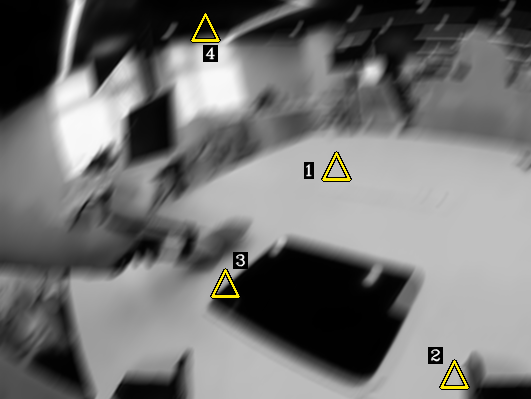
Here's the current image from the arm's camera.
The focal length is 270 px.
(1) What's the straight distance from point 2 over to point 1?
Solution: 618 mm
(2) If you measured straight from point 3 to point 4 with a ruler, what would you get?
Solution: 5422 mm
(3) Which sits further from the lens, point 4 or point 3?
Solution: point 4
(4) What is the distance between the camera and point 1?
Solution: 715 mm
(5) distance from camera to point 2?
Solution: 147 mm
